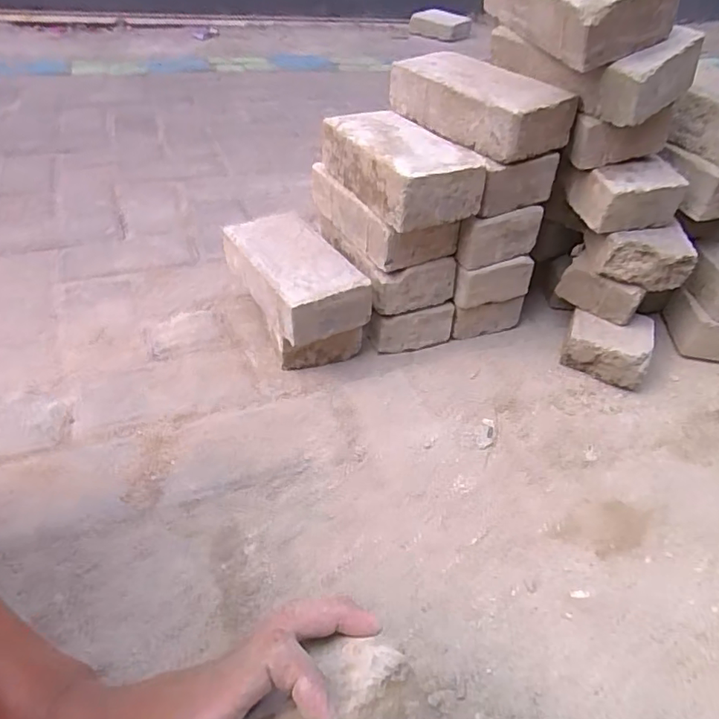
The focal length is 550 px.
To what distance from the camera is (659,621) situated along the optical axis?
482 mm

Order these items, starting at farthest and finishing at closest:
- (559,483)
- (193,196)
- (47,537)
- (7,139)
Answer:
(7,139) > (193,196) > (559,483) > (47,537)

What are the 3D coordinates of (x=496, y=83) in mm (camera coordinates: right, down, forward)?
(154, -309, 611)

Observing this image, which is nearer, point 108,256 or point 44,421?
point 44,421

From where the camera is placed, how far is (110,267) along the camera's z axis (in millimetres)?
818

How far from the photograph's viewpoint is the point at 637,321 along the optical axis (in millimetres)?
713

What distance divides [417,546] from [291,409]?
215 mm

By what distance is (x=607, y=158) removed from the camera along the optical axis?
0.62 metres

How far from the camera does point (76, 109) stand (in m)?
1.34

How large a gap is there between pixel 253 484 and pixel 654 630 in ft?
1.29

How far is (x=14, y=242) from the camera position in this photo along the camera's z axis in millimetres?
873

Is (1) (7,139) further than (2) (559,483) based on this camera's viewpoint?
Yes

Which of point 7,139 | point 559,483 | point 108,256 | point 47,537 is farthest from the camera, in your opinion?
point 7,139

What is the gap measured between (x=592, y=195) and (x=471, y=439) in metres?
0.32

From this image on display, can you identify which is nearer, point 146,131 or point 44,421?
point 44,421

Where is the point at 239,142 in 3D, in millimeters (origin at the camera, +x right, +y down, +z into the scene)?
(-264, -477, 1210)

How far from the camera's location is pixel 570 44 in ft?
1.77

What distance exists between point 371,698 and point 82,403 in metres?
0.51

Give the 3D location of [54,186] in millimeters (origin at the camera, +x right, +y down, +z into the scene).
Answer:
(-565, -320, 1029)

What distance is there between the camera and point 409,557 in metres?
0.53

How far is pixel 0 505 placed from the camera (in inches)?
20.77

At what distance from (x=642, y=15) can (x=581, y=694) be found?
60.9 cm

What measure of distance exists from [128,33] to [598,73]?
74.94 inches
